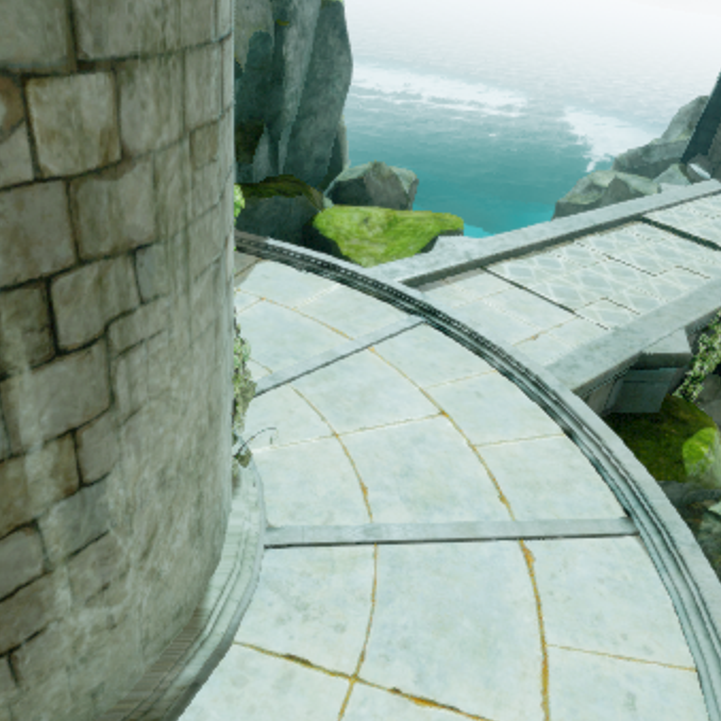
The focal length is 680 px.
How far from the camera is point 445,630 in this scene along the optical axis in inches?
212

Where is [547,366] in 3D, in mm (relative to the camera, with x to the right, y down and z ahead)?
(2549, 108, 9078)

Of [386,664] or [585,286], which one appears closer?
[386,664]

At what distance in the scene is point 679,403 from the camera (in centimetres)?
1113

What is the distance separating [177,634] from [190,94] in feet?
11.9

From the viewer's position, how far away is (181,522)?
448 centimetres

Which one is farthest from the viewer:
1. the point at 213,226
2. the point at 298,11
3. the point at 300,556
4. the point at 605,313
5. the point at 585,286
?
the point at 298,11

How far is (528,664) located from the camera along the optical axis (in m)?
5.18

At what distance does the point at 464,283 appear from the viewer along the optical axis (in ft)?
38.5

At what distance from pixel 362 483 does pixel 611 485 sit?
272 cm

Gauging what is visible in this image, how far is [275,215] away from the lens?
13.5 metres

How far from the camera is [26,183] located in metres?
2.70

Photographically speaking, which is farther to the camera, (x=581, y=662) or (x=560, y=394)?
(x=560, y=394)

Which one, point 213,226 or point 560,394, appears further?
point 560,394

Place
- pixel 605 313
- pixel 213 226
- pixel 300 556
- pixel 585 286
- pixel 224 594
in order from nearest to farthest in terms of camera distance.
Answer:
pixel 213 226, pixel 224 594, pixel 300 556, pixel 605 313, pixel 585 286

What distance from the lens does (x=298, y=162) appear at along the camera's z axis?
15.9 meters

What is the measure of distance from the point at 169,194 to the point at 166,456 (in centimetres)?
154

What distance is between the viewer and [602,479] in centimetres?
730

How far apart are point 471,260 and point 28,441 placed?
9.84 metres

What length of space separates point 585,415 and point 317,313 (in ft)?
13.3

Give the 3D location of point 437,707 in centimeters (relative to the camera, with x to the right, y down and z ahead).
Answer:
(57, 255, 480)

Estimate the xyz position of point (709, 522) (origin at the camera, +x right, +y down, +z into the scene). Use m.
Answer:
(5.14, 2.39, 9.59)

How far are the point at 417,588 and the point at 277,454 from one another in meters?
2.17
